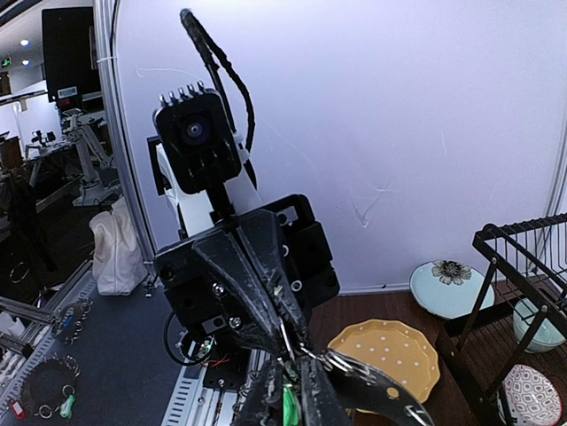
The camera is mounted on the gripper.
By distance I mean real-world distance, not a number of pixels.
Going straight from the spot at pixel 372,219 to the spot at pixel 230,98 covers 37.8 centimeters.
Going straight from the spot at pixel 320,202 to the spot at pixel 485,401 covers 47.4 centimeters.
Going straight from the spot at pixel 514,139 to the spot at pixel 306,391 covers 69.6 centimeters.
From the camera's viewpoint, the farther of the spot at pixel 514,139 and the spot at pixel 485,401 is the spot at pixel 514,139.
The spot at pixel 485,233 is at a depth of 32.8 centimeters.
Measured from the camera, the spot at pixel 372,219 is 62.2 centimeters away.
